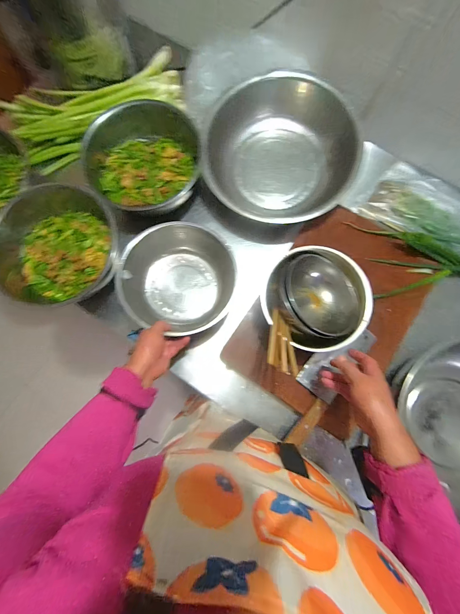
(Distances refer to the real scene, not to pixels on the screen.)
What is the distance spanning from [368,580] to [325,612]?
0.062 m

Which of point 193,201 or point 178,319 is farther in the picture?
point 193,201

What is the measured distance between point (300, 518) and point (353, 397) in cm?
20.6

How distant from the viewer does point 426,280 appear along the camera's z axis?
0.574 meters

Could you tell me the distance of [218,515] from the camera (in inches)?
8.86

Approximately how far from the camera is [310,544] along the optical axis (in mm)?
213

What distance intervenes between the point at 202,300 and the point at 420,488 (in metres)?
0.488

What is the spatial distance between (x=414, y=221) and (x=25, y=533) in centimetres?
107.5

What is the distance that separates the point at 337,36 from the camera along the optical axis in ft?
1.654

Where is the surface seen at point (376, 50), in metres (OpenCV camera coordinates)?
(0.295, -0.517, 0.508)

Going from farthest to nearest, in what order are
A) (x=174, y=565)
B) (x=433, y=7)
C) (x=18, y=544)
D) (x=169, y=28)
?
(x=169, y=28) → (x=18, y=544) → (x=433, y=7) → (x=174, y=565)

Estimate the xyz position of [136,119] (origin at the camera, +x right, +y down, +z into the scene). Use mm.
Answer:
(-270, -540, 726)

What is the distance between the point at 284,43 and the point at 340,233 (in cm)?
43.1

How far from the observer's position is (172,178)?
0.638 metres

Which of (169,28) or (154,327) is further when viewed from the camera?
(169,28)

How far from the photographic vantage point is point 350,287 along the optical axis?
513mm

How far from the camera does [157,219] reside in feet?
2.149

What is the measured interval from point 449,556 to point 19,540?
28.59 inches

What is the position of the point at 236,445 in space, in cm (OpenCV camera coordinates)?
(1.0, 20.7, 37.8)

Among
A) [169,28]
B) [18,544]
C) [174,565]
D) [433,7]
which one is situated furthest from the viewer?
[169,28]

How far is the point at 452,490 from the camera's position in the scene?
52.8 cm

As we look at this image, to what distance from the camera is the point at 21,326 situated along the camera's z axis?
133.4cm

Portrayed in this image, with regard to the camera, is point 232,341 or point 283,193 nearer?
point 232,341
